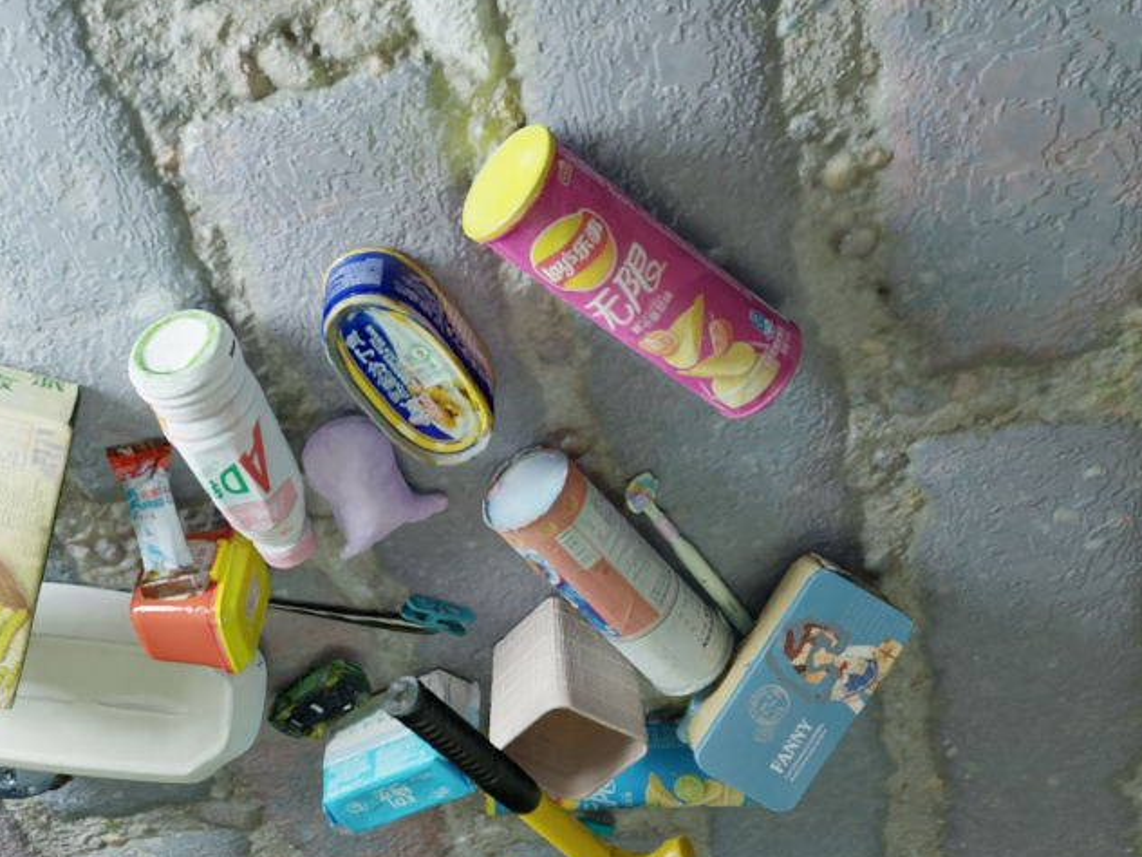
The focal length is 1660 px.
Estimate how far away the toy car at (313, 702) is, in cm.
127.5
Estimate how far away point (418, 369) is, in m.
0.990
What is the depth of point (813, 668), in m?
1.145
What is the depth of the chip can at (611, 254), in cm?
95.5
